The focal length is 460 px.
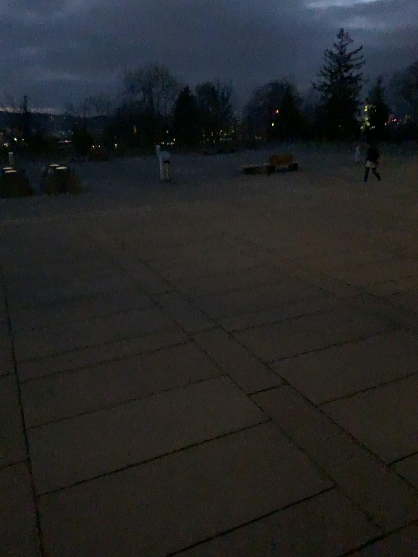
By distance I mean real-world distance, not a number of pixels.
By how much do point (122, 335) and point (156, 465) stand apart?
207 centimetres

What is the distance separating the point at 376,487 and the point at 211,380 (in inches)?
63.1

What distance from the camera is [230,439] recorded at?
3.23 metres

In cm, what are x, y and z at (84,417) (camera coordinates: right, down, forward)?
(-93, 110, 350)

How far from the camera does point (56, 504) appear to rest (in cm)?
271

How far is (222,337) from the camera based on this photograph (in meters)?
4.77

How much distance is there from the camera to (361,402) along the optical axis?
11.8 feet

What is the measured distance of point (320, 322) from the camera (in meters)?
4.94

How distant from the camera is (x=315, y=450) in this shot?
3096mm

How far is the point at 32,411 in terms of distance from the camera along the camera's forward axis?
11.8 ft

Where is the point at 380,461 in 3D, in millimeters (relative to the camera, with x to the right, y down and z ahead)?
(1109, 1212, 2975)

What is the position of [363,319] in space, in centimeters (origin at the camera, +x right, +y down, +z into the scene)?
(165, 50, 493)

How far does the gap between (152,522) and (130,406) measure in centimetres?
113

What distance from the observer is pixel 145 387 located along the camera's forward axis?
12.8 feet

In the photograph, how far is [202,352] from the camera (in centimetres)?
449

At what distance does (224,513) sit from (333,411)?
1.26 m

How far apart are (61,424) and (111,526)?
1055 mm
